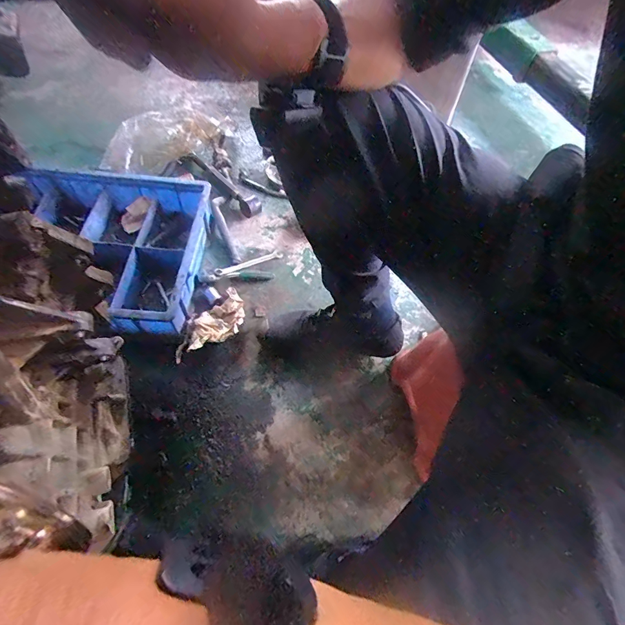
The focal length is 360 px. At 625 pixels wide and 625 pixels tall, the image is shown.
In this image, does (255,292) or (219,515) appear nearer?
(219,515)

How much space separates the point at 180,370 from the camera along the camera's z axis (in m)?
0.592

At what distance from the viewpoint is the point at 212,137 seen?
879 mm

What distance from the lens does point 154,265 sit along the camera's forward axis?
0.651 m

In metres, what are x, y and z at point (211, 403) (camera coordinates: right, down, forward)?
(-0.163, 0.147, 0.588)

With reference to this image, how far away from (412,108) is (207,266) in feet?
1.560

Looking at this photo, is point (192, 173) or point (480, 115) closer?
point (192, 173)

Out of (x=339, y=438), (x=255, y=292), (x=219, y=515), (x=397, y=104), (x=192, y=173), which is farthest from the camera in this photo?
(x=192, y=173)

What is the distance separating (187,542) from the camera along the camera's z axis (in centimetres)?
49.1

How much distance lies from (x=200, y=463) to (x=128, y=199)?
0.522 m

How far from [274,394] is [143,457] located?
0.702 ft

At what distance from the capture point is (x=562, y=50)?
1038 mm

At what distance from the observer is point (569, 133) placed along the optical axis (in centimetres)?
105.0

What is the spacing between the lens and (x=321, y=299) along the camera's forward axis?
71.5 centimetres

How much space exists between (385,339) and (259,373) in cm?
22.3

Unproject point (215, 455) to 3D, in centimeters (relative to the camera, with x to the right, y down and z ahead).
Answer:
(-14.9, 21.9, 55.7)

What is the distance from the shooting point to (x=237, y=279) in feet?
2.339

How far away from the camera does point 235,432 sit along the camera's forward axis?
0.580 m

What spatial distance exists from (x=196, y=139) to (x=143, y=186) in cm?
20.9

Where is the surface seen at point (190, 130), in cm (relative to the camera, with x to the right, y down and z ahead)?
(-28.1, -41.9, 84.0)

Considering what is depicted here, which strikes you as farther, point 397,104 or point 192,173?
point 192,173

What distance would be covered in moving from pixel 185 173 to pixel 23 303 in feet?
1.941

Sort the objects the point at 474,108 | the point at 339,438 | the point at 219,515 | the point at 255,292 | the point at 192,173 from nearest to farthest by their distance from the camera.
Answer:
1. the point at 219,515
2. the point at 339,438
3. the point at 255,292
4. the point at 192,173
5. the point at 474,108
